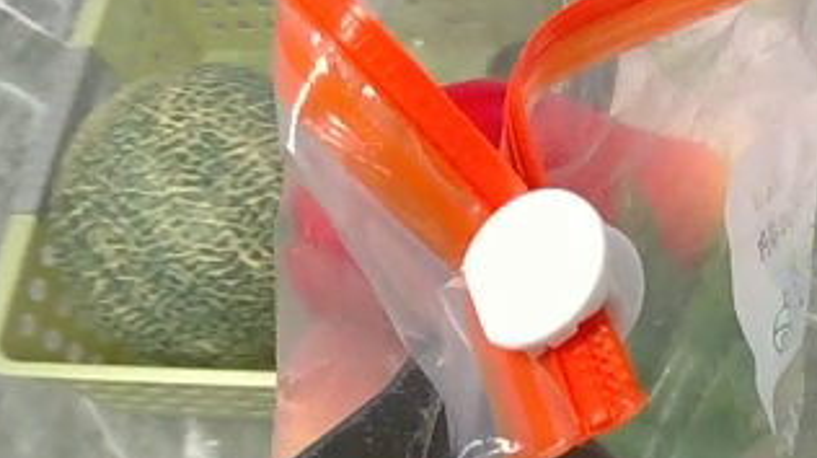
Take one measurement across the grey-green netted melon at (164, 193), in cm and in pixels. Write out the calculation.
Real size ≈ 10.3 cm
Endpoints: (157, 362), (169, 75)
Size in pixels = √((169 - 157)² + (362 - 75)²) = 287 px
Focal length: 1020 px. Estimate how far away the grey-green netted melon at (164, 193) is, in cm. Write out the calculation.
Distance = focal length × real size / size in pixels = 1020 × 10.3 / 287 = 36.6 cm
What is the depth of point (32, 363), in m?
0.359
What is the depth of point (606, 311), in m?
0.094
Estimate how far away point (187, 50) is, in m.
0.501
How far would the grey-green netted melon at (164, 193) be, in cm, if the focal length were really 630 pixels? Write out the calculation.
Distance = focal length × real size / size in pixels = 630 × 10.3 / 287 = 22.6 cm
